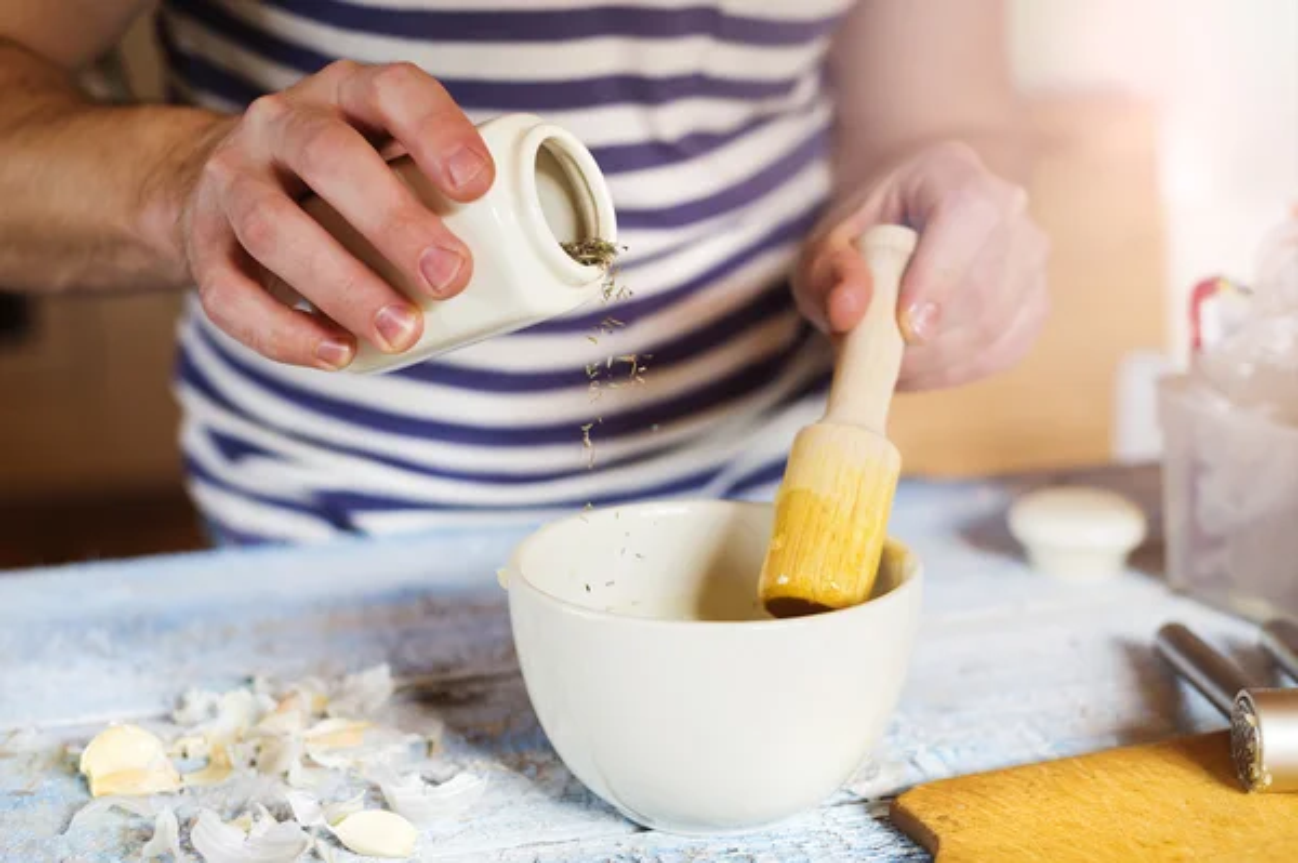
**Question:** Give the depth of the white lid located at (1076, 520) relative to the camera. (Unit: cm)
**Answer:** 92.4 cm

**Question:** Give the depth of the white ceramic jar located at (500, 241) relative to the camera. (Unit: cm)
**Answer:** 69.2 cm

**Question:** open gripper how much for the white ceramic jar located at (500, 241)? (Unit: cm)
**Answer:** 7.2 cm

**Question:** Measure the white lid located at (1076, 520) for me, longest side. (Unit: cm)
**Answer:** 6.0 cm

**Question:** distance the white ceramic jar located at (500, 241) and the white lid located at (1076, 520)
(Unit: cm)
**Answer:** 34.4 cm

